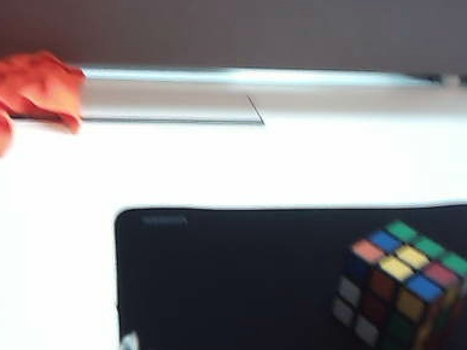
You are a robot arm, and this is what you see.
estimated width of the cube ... 8 centimetres.
